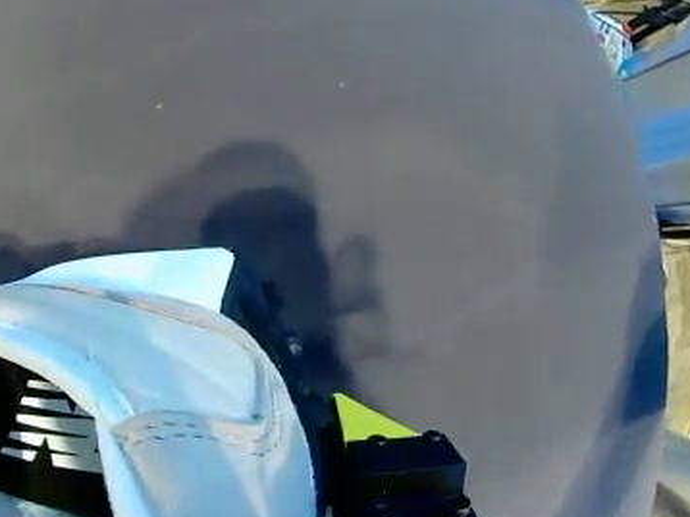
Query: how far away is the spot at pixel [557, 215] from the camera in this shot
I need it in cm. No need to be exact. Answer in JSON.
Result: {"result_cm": 26}
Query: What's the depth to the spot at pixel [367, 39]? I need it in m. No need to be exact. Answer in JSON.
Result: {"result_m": 0.23}
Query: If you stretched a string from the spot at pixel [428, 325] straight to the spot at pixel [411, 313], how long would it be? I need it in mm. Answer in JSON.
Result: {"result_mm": 14}
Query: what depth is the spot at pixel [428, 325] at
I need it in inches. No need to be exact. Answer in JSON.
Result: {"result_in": 9}
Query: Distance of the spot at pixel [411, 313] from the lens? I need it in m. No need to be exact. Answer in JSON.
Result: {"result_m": 0.24}
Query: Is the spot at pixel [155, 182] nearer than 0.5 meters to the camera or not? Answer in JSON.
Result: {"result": true}
